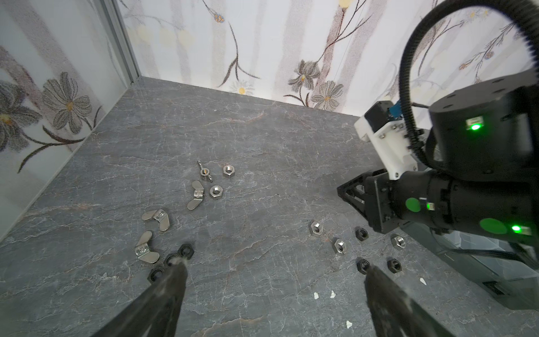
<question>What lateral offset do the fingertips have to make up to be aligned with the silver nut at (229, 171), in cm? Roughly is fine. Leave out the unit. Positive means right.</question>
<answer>-10</answer>
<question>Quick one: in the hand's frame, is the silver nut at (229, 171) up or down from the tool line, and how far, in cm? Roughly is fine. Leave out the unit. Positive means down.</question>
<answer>10</answer>
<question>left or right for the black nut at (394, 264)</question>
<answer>right</answer>
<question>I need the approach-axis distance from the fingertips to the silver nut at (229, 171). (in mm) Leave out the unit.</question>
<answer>301</answer>
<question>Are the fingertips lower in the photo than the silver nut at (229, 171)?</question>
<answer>yes</answer>
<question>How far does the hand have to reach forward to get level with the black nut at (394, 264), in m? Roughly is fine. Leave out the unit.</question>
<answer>0.18</answer>
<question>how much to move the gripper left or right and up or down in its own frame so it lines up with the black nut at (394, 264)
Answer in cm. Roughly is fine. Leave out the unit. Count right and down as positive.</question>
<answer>(23, 23)</answer>
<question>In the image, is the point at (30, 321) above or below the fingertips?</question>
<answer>below</answer>
